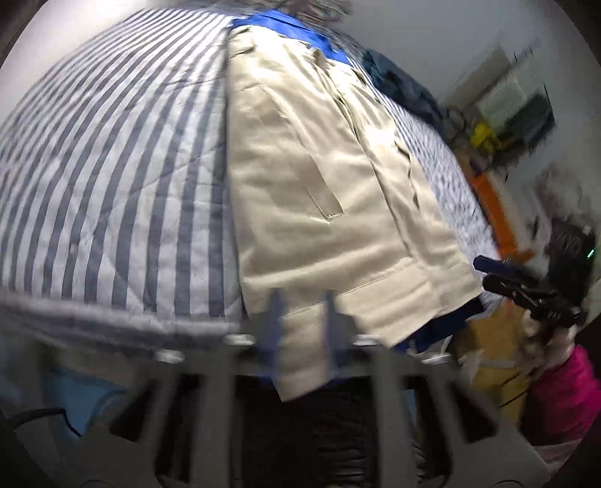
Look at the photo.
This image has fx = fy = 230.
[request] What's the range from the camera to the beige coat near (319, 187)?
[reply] 17.1 cm
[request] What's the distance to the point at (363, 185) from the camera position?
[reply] 19.8 cm
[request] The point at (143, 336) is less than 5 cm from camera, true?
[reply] no
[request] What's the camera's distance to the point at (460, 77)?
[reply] 143.6 cm
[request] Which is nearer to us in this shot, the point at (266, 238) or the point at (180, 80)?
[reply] the point at (266, 238)
